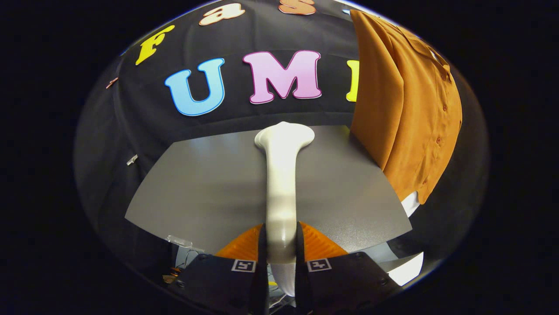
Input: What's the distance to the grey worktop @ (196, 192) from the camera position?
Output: 20.5 centimeters
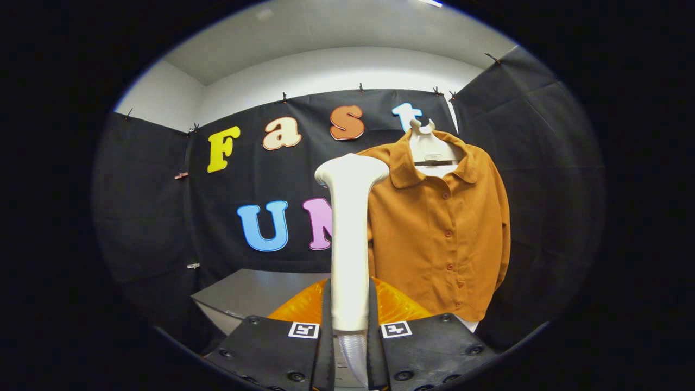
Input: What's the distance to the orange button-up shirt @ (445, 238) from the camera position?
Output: 36.9 centimeters
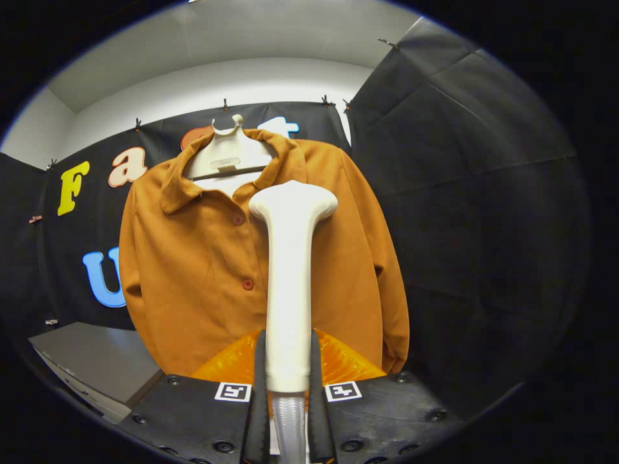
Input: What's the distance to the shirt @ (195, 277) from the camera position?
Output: 25.8 centimeters
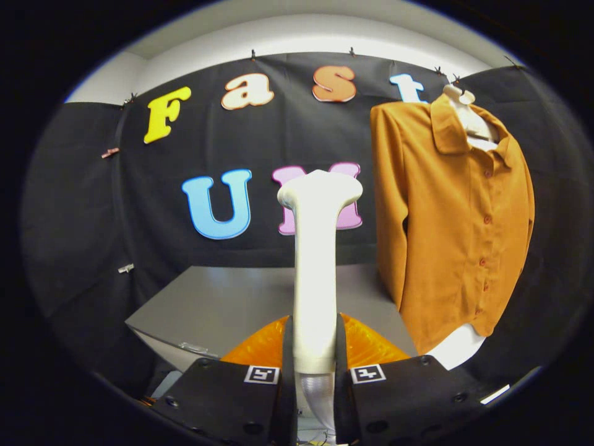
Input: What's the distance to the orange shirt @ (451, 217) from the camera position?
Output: 27.0 centimeters
